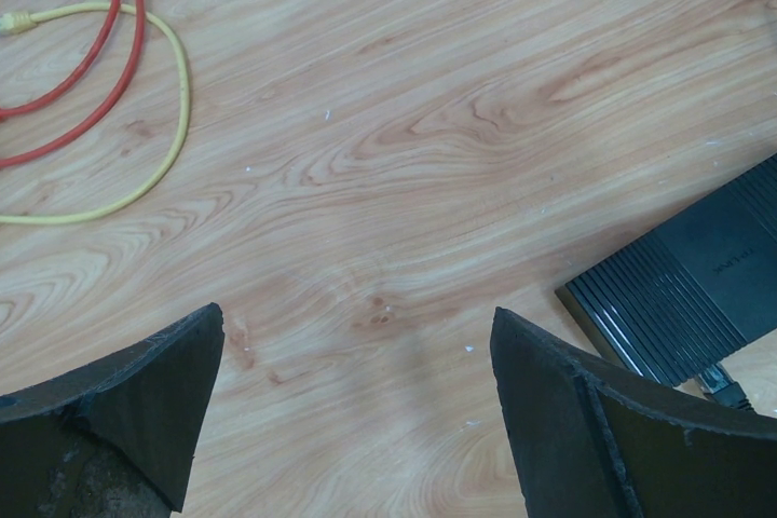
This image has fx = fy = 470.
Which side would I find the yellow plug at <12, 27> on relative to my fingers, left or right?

left

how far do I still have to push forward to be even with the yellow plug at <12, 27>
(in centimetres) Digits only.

31.0

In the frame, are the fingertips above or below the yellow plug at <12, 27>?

below

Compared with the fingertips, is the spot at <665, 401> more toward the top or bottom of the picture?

bottom

